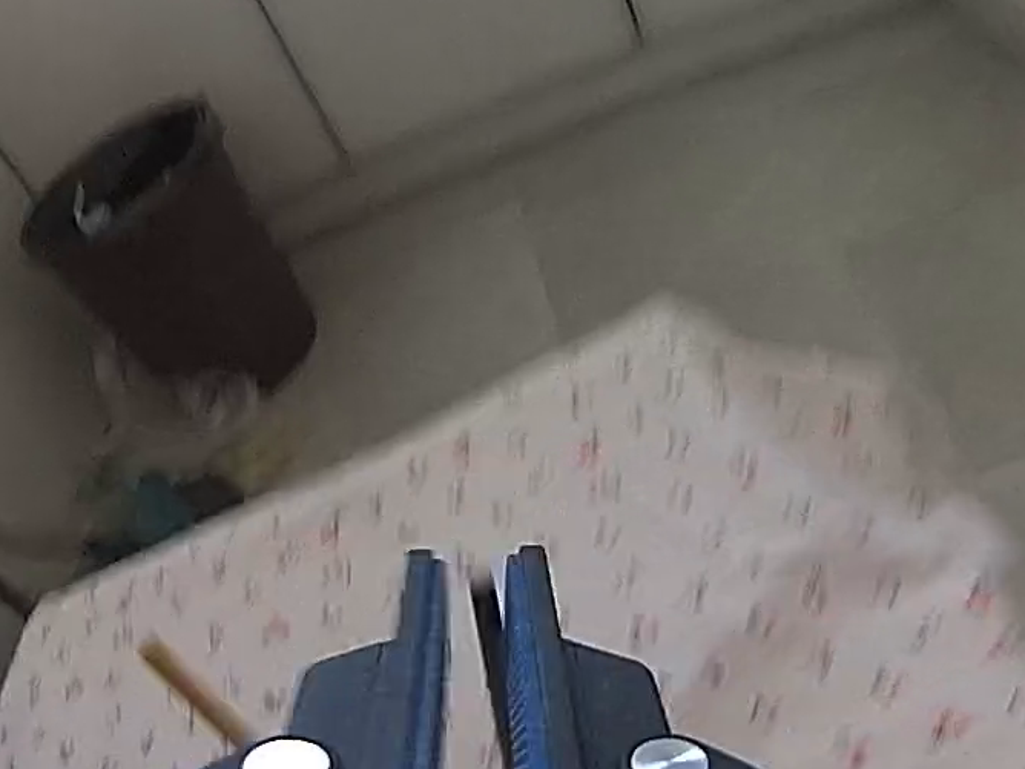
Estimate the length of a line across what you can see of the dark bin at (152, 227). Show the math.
True size ~ 20.7 cm
Edges: (90, 310), (261, 225)
Size in the image = sqrt((261 - 90)**2 + (310 - 225)**2) = 191 px
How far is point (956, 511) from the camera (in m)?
0.45
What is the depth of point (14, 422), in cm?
96.6
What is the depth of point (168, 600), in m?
0.54
